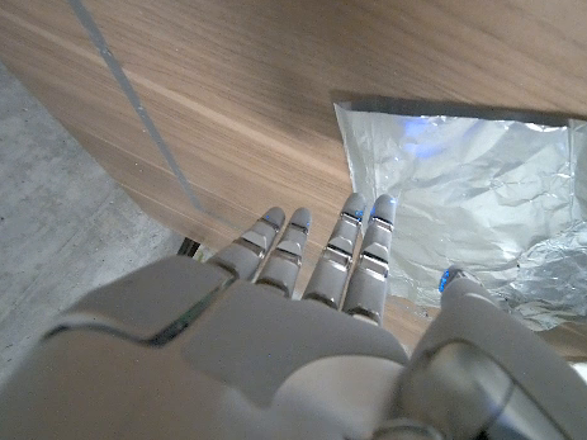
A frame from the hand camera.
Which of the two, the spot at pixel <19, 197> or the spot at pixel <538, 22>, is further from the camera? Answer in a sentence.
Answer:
Comparing the spot at pixel <538, 22> and the spot at pixel <19, 197>, the more distant object is the spot at pixel <19, 197>.
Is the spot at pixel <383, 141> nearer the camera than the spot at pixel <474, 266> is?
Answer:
yes
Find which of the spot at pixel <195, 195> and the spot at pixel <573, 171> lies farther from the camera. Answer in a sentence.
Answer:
When the spot at pixel <195, 195> and the spot at pixel <573, 171> are compared by camera distance, the farther is the spot at pixel <195, 195>.
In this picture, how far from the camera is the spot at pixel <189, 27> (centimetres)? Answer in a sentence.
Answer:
The distance between the lens and the spot at pixel <189, 27> is 21.4 cm.
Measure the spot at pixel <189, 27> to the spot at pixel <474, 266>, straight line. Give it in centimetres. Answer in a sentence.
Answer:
The distance from the spot at pixel <189, 27> to the spot at pixel <474, 266> is 29.6 cm.
